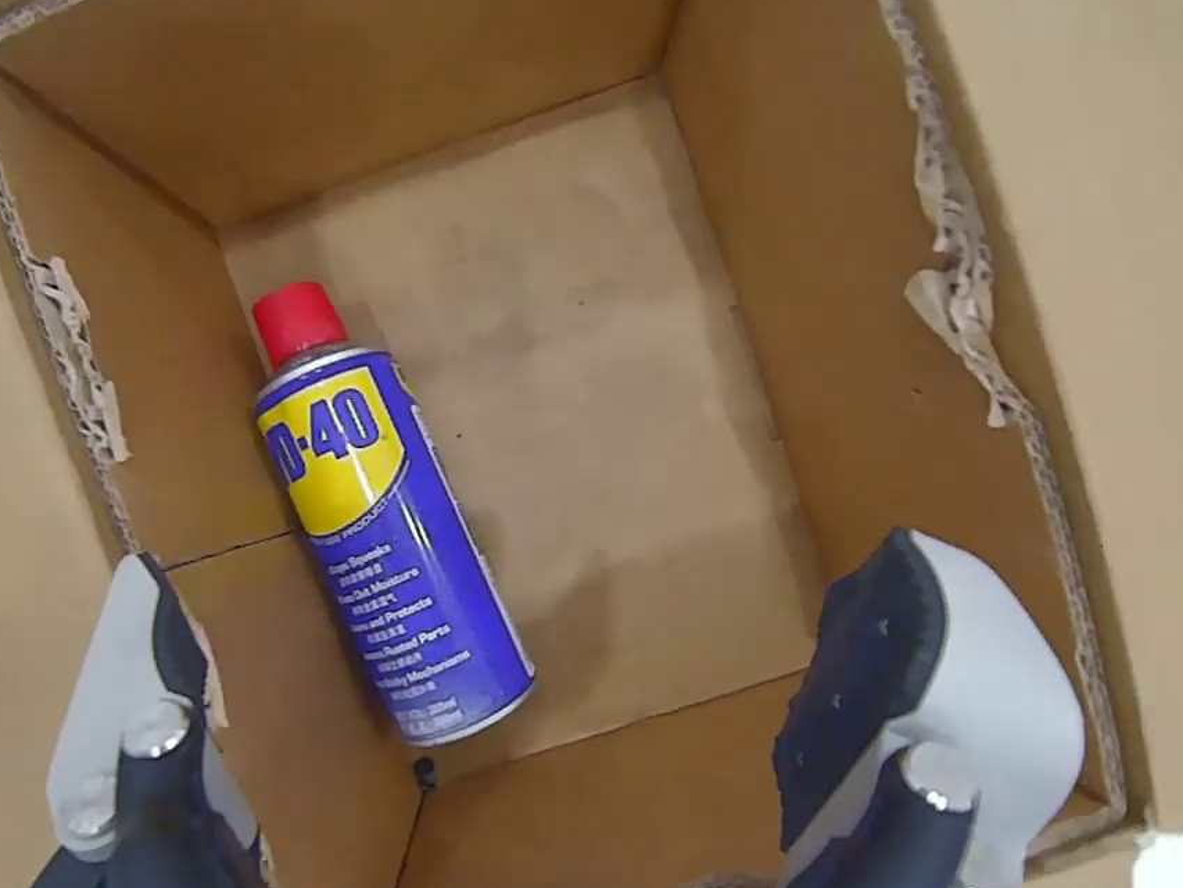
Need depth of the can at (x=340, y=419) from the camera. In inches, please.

Somewhere near 10 in.

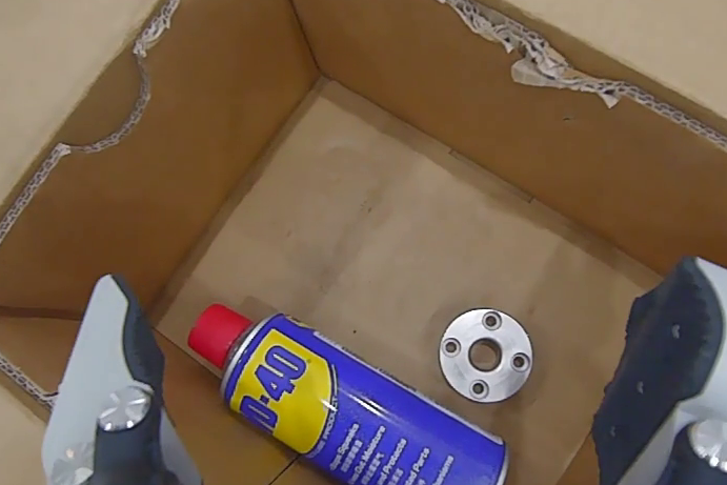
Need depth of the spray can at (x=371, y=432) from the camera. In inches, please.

Somewhere near 10 in.

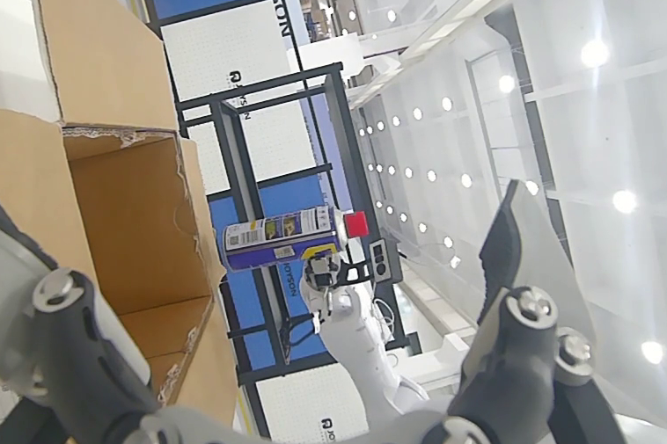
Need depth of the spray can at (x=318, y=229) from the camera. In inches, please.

Somewhere near 22 in.

